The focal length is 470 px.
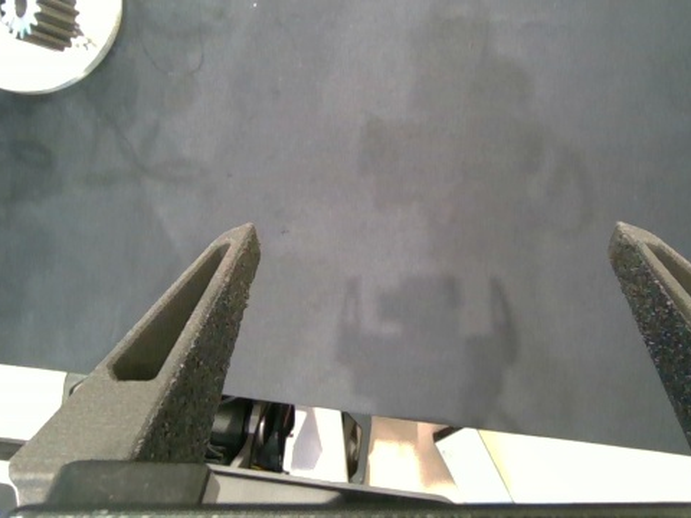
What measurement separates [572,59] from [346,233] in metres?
0.205

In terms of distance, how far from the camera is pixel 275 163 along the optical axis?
34.9cm

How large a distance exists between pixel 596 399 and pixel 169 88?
0.386 metres

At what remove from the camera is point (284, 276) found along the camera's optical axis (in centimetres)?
34.8

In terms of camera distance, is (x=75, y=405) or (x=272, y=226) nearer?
(x=75, y=405)

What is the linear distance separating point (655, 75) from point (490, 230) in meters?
0.161

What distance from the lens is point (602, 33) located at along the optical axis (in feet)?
1.036

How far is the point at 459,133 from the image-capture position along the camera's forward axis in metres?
0.330

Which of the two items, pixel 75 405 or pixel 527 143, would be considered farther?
pixel 527 143

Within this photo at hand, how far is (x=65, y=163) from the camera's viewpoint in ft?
1.224

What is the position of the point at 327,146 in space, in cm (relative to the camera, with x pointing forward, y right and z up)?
(34.4, -1.2, 8.2)

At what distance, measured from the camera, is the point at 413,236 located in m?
0.335

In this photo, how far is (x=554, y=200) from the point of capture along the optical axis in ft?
1.051

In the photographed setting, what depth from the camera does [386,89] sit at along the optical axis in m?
0.338

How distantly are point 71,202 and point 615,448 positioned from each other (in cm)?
44.2

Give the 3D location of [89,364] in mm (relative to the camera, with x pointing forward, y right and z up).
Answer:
(369, -190, -79)

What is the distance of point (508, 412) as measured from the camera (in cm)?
32.5

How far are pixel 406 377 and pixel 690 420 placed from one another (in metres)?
0.258

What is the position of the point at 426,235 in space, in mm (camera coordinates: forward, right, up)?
(334, 59, 17)

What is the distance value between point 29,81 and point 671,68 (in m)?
0.469
